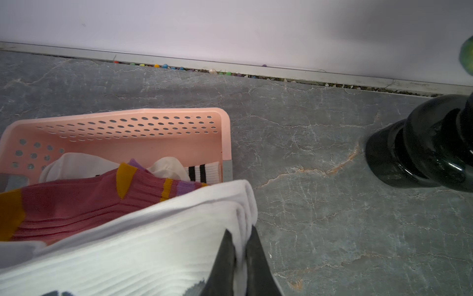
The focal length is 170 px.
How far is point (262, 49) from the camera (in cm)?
29.3
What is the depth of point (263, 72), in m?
0.327
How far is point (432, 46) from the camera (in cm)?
24.1
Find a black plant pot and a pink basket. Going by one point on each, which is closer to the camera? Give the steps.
Black plant pot: pixel (419, 153), depth ≈ 19.0 cm
Pink basket: pixel (145, 135), depth ≈ 26.9 cm
Compare the depths: 19.0 < 26.9
Answer: black plant pot
